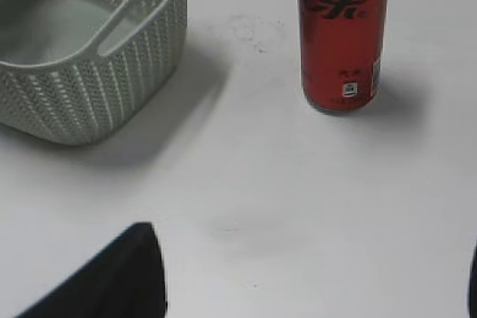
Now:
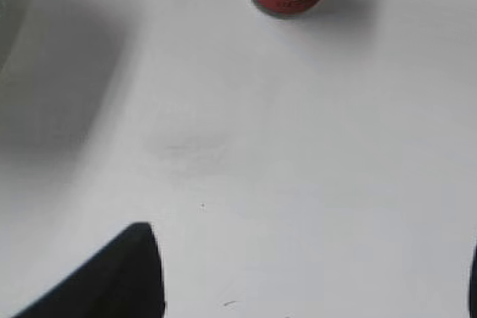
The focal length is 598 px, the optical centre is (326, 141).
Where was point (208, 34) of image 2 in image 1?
[265, 129]
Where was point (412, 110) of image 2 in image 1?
[464, 200]
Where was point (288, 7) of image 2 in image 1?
[341, 105]
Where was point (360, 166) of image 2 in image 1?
[413, 252]
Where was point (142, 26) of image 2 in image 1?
[205, 122]
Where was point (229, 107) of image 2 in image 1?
[283, 193]
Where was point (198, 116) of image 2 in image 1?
[253, 202]
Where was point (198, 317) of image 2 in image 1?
out of view
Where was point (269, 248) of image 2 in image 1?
out of view
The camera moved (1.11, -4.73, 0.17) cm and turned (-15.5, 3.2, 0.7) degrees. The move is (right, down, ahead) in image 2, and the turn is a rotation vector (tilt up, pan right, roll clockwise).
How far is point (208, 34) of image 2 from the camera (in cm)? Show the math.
In image 1: (265, 129)
Lens distortion: small
Corrected for the turn = (265, 129) rotated by (15.5, -3.2, -0.7) degrees = (226, -38)
Disparity in y = -38 - 34 = -72 px
Pixels from centre = -38 - 141 = -179 px
Depth = (focal length × move down - pixels from centre × move ahead) / disparity = (598 × (-4.73) - (-179) × 0.17) / (-72) = (-2828.54 - (-30.43)) / (-72) = -2798.11 / (-72) = 38.9 cm
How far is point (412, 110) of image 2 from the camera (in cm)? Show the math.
In image 1: (464, 200)
Lens distortion: small
Corrected for the turn = (464, 200) rotated by (15.5, -3.2, -0.7) degrees = (430, 36)
Disparity in y = 36 - 110 = -74 px
Pixels from centre = 36 - 141 = -105 px
Depth = (focal length × move down - pixels from centre × move ahead) / disparity = (598 × (-4.73) - (-105) × 0.17) / (-74) = (-2828.54 - (-17.85)) / (-74) = -2810.69 / (-74) = 38.0 cm
